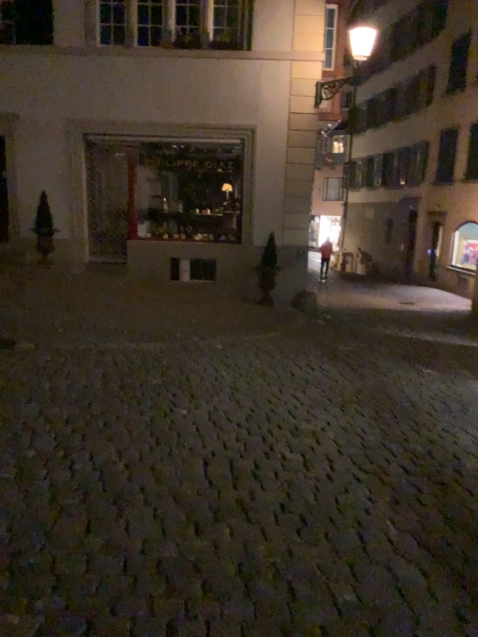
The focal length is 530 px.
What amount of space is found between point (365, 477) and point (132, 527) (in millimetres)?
1462

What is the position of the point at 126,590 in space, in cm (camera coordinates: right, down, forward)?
(-42, 104, 198)

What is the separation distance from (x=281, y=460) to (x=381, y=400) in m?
1.72

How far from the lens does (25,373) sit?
451 centimetres

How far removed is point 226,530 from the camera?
2.46m

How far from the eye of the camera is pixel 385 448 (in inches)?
144

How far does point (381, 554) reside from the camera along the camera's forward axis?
7.84ft

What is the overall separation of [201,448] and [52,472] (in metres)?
0.94

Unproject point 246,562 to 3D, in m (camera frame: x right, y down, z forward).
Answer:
(0.04, 1.06, 2.22)

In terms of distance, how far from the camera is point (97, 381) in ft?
14.8

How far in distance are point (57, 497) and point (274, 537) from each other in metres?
1.07

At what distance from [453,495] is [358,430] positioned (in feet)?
3.18

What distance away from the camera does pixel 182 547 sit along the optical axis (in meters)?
2.28

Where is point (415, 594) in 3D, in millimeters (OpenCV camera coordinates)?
(712, 1135, 2115)

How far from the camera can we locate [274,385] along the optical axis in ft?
16.0

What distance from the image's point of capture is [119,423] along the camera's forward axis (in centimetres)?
363

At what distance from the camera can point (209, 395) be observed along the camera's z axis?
4434 mm
